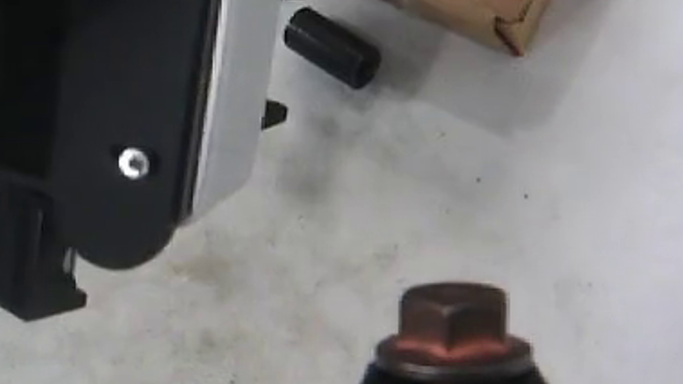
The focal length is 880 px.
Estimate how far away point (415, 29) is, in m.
0.335
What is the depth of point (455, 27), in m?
0.317
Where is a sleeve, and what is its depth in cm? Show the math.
Location: (328, 47)
Opposite edges: (289, 20), (376, 74)
Apparent size = sqrt((376 - 289)**2 + (74 - 20)**2) = 102 px
Actual size ~ 3.8 cm
Distance from the camera = focal length * actual size / apparent size = 880 * 3.8 / 102 = 32.8 cm
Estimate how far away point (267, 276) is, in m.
0.333
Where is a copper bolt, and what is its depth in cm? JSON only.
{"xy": [453, 334], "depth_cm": 10.6}
